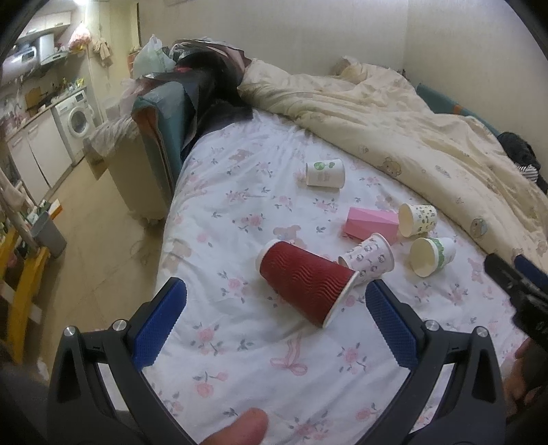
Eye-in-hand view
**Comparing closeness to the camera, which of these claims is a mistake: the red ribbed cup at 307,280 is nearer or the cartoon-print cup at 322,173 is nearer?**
The cartoon-print cup is nearer.

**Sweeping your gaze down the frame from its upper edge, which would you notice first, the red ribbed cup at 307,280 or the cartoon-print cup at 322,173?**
The cartoon-print cup.

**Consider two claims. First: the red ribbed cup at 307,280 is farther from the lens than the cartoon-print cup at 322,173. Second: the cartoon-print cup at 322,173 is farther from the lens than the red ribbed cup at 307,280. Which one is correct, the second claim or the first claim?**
The second claim.

